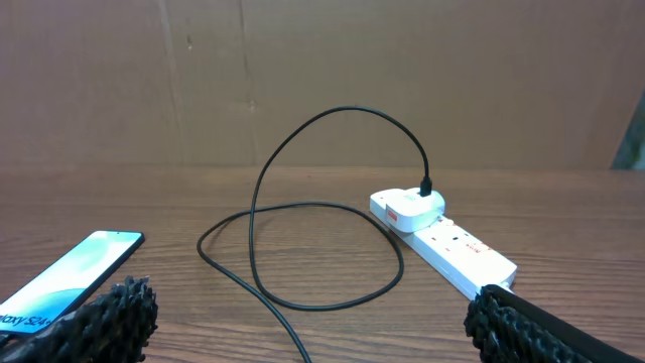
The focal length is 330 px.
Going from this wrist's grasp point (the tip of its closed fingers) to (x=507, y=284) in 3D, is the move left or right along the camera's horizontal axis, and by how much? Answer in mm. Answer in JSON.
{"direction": "right", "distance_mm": 188}

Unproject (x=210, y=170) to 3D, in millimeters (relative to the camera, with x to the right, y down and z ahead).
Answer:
(-211, -18, 630)

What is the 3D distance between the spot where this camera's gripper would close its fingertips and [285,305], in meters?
0.251

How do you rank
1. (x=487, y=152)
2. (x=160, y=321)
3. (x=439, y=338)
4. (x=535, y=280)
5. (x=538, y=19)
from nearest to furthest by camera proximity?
1. (x=439, y=338)
2. (x=160, y=321)
3. (x=535, y=280)
4. (x=538, y=19)
5. (x=487, y=152)

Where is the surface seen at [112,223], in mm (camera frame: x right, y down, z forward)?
(-300, 63, 470)

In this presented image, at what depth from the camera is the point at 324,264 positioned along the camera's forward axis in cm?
38.1

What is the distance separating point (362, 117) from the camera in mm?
596

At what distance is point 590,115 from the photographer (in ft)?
1.833

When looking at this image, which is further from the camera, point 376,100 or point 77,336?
point 376,100

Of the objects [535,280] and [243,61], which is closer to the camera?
[535,280]

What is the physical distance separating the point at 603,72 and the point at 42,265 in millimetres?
854

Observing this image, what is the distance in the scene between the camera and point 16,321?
307mm

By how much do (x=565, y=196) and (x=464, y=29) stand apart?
1.020 ft

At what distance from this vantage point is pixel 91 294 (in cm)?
34.3

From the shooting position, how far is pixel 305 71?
22.48 inches

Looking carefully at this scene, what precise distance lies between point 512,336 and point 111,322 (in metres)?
0.096

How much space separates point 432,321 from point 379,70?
409 millimetres

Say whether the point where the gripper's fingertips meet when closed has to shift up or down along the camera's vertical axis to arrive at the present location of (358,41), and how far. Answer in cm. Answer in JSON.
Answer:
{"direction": "up", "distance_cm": 26.5}

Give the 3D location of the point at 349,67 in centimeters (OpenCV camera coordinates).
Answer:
(5.1, -19.4, 56.2)

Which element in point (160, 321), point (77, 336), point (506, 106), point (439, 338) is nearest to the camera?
point (77, 336)

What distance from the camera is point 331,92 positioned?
58.2 cm

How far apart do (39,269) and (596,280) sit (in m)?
0.630

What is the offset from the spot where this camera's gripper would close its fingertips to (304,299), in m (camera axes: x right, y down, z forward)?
(-0.015, 0.088, 0.239)

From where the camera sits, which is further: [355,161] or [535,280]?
[355,161]

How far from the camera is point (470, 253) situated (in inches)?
13.89

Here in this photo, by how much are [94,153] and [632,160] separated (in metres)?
1.036

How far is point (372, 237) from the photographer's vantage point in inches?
16.87
